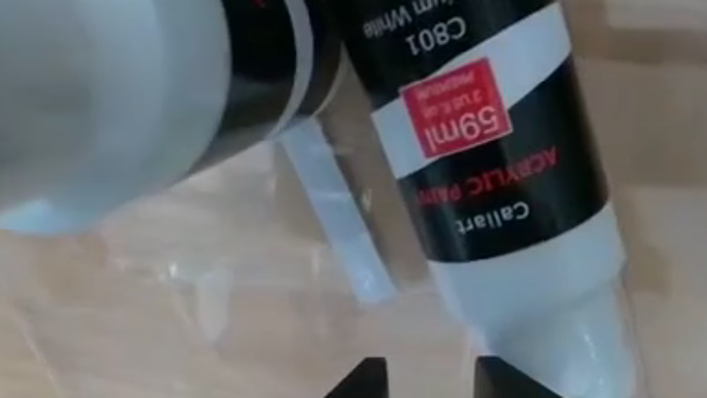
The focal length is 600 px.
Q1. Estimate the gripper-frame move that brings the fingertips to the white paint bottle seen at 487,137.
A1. 0.7 cm right, 4.4 cm up, 0.8 cm back.

